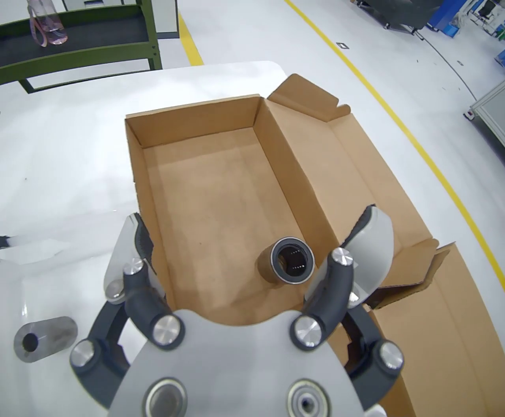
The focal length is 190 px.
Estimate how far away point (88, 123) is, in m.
0.32
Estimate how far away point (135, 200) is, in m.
0.28
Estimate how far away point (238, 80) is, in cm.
41.3
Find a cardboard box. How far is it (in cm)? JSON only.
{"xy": [229, 177], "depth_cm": 31.5}
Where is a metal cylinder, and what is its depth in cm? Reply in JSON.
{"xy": [286, 261], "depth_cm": 25.3}
